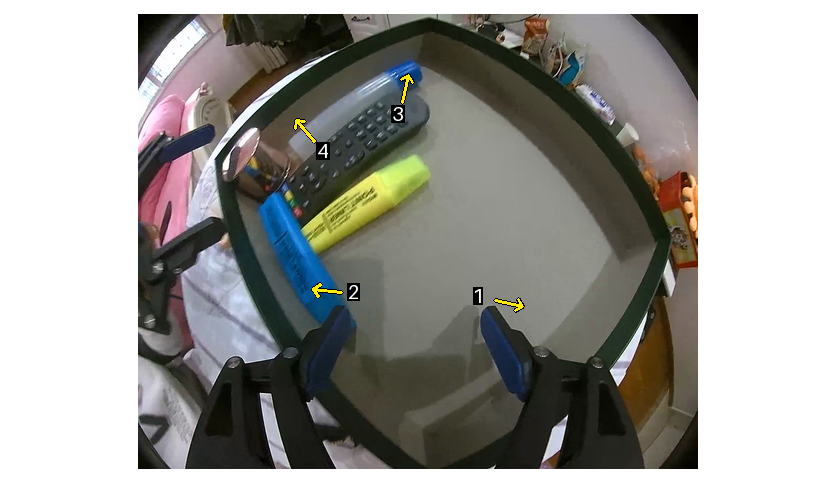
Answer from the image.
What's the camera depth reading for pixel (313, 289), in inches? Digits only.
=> 5
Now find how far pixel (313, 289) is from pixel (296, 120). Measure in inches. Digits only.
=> 5
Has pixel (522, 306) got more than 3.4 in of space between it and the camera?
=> Yes.
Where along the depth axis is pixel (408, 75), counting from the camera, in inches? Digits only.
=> 5
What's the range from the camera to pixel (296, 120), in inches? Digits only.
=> 5
